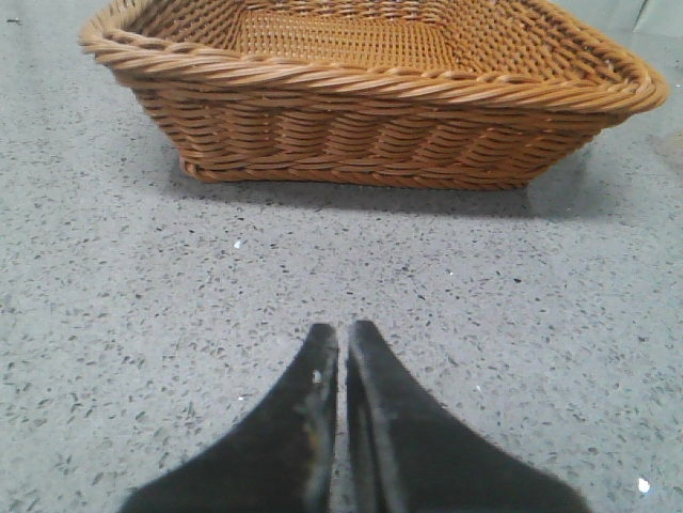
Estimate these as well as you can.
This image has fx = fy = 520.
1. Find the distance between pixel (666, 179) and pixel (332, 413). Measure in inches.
11.7 inches
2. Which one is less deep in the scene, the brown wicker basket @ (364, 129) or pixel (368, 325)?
Pixel (368, 325)
